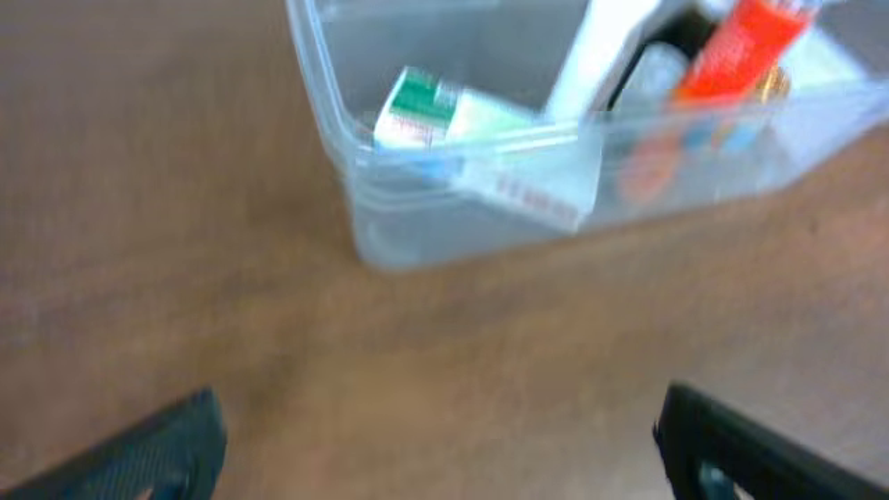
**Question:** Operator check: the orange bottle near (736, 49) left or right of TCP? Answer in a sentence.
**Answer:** To line up with the orange bottle near (736, 49), the gripper must shift right.

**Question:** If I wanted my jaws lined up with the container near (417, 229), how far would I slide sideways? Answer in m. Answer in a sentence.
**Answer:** The lateral move that lines the hand up with the container near (417, 229) is 0.012 metres to the left.

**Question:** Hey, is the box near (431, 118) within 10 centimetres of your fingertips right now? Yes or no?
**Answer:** no

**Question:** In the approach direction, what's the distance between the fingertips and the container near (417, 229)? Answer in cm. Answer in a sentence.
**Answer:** The forward distance from the fingertips along the approach axis to the container near (417, 229) is 11.1 centimetres.

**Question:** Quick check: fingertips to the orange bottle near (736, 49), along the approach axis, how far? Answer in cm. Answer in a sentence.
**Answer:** Along where the gripper points, the separation between its tips and the orange bottle near (736, 49) is 13.8 centimetres.

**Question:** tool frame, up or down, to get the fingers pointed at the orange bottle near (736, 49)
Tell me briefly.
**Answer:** It's up.

